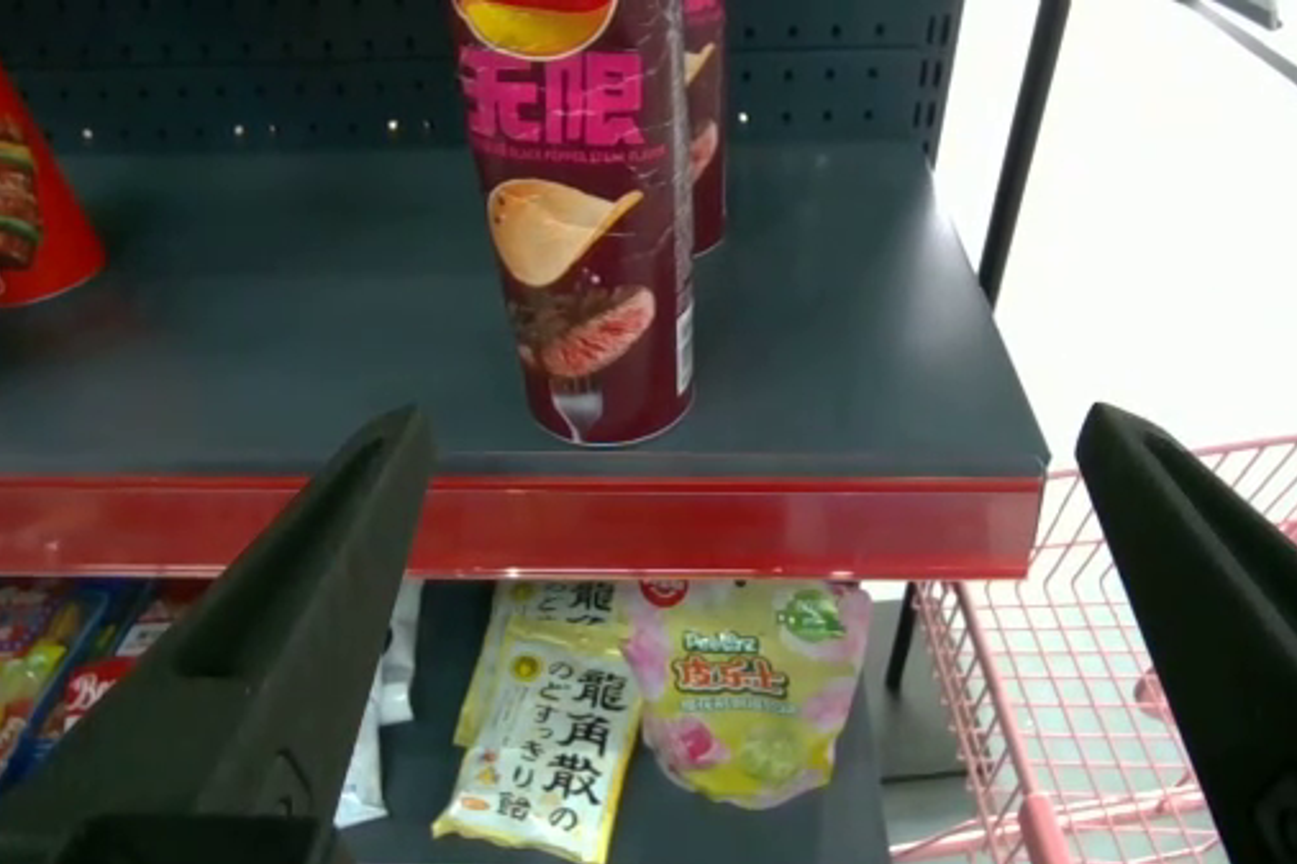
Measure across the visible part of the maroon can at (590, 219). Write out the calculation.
Physical size ~ 6.2 cm
Edge pixels: (491, 225), (691, 214)
Size in pixels = sqrt((691 - 491)**2 + (225 - 214)**2) = 200 px
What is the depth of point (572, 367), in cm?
28.8
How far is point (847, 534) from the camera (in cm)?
31.2
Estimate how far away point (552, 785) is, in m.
0.63
